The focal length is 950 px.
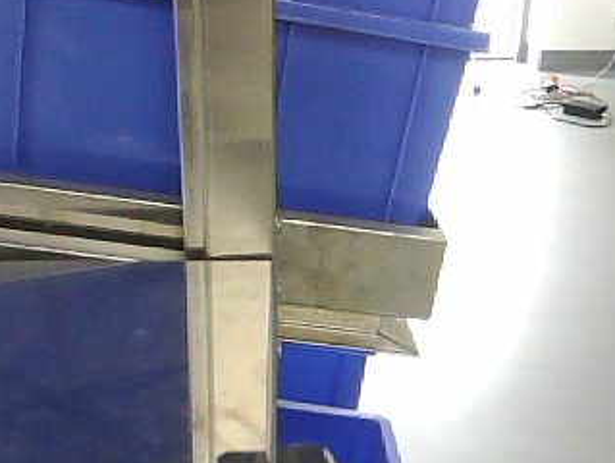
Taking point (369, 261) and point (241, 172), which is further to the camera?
point (369, 261)

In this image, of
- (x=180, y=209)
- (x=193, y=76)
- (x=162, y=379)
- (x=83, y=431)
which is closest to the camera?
(x=83, y=431)

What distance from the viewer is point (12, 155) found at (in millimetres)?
730

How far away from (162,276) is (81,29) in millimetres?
200

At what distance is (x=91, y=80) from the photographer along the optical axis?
0.713 metres

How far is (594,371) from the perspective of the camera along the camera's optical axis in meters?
2.503

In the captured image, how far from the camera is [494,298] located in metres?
2.936

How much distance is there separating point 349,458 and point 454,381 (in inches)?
47.91

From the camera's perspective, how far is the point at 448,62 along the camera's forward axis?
0.724 m

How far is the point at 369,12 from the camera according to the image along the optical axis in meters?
0.701

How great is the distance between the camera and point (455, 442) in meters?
2.187

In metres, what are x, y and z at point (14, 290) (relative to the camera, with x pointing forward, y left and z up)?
(0.605, 0.188, -0.038)

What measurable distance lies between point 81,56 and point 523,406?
186.0 cm

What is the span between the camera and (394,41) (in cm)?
71.6

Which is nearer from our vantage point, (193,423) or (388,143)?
(193,423)

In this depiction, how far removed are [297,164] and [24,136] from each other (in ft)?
0.691

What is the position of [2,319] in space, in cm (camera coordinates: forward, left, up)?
(56.9, 18.4, -5.3)

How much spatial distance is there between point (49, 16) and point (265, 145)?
0.637ft

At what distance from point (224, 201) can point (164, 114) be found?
4.40 inches

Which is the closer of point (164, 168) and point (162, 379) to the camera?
point (162, 379)

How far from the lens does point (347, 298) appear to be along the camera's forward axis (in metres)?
0.741

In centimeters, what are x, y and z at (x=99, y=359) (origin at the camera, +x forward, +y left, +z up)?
(52.3, 11.6, -7.1)

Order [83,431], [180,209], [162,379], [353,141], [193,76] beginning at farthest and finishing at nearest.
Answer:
[353,141]
[180,209]
[193,76]
[162,379]
[83,431]
